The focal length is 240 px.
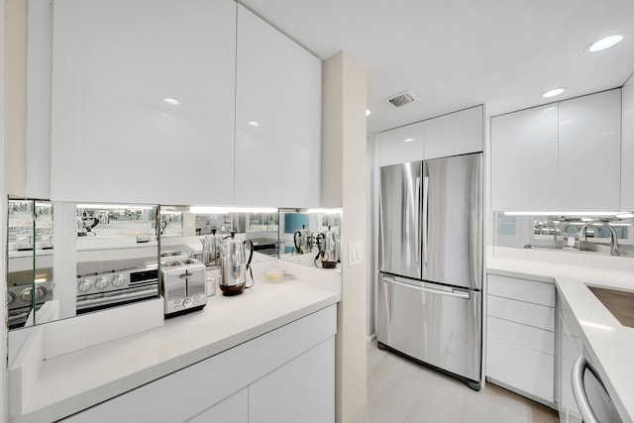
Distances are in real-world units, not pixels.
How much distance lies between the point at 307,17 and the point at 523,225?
264 centimetres

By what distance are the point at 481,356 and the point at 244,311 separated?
202 cm

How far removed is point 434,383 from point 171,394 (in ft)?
7.01

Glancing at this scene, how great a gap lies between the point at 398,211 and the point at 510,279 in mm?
1032

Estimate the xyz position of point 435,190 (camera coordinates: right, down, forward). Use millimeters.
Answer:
(1083, -190, 2152)

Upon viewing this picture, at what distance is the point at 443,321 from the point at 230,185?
6.97ft

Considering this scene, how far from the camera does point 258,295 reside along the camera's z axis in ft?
4.35

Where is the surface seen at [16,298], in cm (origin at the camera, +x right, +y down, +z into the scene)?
(-87, 25, 68)

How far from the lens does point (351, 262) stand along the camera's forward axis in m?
1.43

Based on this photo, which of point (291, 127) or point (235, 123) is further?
point (291, 127)

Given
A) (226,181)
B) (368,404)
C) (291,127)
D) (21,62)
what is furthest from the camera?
(368,404)

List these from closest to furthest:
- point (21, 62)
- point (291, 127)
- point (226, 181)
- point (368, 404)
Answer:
point (21, 62) < point (226, 181) < point (291, 127) < point (368, 404)

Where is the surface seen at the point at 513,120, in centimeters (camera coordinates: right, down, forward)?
(186, -86, 223)

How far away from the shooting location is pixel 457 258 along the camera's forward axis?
2.03 metres

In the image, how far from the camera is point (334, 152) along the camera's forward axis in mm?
1434

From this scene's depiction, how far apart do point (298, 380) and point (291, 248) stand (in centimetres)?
83

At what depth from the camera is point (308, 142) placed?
142 centimetres

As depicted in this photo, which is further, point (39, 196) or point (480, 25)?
point (480, 25)

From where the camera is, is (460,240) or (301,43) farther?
(460,240)

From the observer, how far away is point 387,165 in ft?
8.24

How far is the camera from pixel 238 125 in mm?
1139

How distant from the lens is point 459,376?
2027mm

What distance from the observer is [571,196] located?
1954mm
